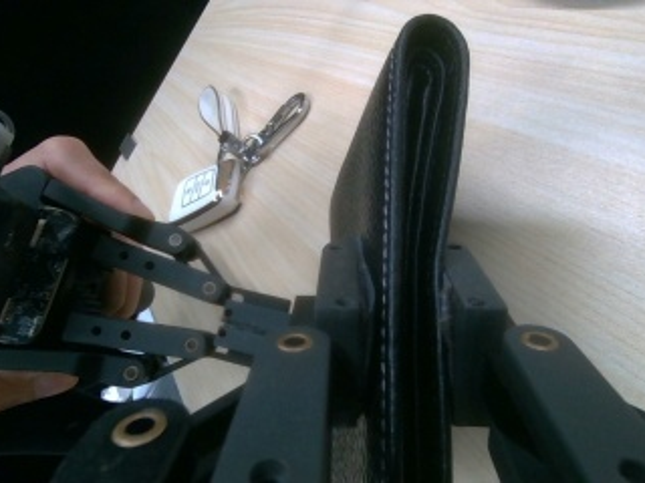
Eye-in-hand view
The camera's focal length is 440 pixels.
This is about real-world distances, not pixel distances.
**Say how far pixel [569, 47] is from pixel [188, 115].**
roughly 31.8 centimetres

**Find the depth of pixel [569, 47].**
Its depth is about 14.9 centimetres.

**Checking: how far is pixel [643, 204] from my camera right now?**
11.6 centimetres or so.

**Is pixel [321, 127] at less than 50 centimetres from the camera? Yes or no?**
yes

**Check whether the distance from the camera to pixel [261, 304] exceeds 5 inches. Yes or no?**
yes

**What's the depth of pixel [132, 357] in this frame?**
16.1 centimetres, roughly.

